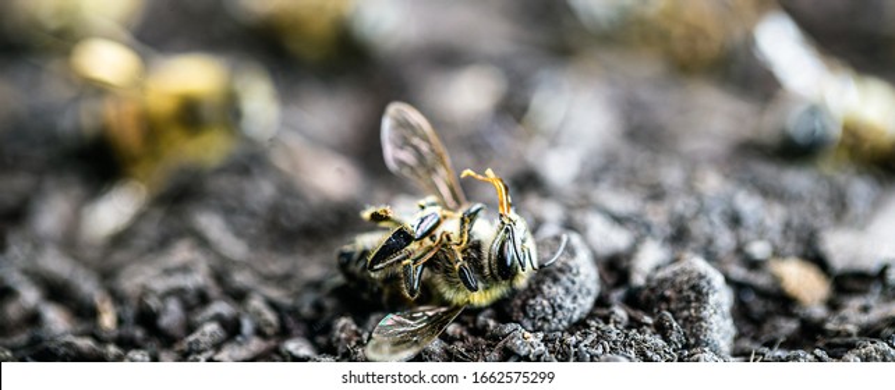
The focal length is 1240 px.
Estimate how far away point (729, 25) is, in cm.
11.1
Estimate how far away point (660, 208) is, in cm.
8.9
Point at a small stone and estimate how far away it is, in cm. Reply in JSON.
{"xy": [694, 302], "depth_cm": 7.5}
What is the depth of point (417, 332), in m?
0.07
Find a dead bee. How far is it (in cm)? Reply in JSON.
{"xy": [437, 243], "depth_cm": 7.2}
